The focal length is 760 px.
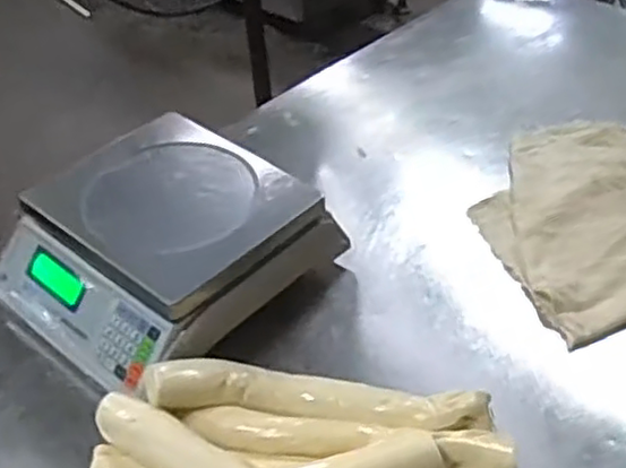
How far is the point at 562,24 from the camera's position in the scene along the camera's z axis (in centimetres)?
147.8

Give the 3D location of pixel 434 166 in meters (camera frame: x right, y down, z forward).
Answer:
(0.177, -0.098, 1.106)

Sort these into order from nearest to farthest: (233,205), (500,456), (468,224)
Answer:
(500,456)
(233,205)
(468,224)

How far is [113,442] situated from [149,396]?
0.055m

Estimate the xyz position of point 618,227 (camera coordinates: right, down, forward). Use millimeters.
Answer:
(377, -8, 923)

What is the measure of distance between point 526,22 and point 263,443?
3.637 ft

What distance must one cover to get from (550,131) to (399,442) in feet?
2.130

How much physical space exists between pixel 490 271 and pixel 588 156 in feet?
1.025

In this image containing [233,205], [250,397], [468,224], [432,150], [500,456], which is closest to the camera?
[500,456]

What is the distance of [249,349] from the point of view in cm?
87.5

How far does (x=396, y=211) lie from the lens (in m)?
1.033

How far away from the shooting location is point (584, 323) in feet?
2.750

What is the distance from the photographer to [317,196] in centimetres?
87.7

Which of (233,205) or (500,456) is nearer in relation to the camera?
(500,456)

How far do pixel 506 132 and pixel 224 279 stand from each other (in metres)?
0.551

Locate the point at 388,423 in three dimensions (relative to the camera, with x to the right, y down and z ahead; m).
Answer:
(0.073, 0.181, 0.718)

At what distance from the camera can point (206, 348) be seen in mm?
854

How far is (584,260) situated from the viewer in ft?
2.964

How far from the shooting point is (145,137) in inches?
37.53

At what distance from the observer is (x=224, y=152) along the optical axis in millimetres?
915

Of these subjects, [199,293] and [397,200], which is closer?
[199,293]

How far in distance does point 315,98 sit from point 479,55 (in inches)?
11.64
